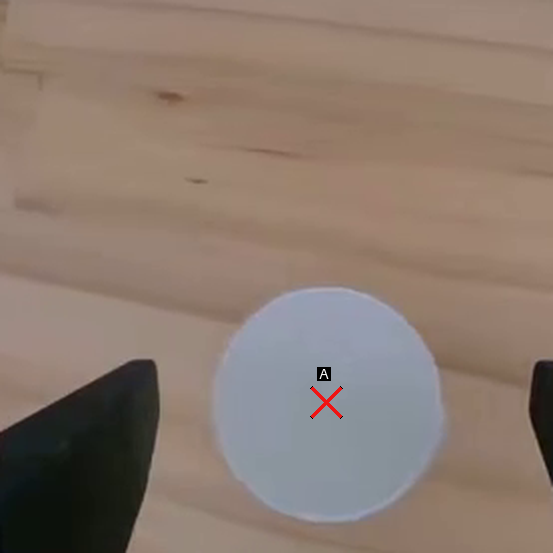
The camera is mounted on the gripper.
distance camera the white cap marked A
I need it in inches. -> 5.0in
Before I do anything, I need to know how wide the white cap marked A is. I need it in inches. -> 1.8in
